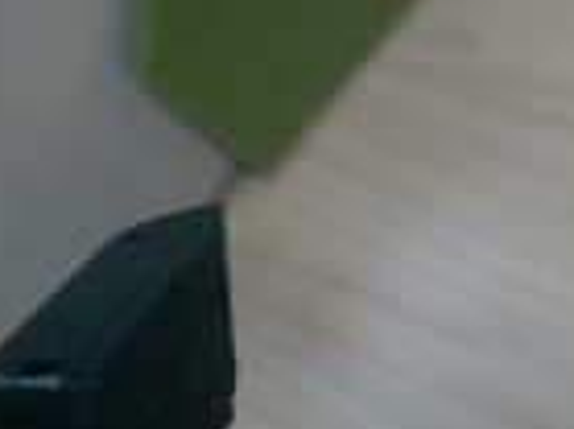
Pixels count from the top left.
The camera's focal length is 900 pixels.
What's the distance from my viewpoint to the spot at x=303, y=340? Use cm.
21.8
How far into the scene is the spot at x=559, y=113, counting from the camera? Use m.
0.253
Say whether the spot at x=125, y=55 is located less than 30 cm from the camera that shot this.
yes
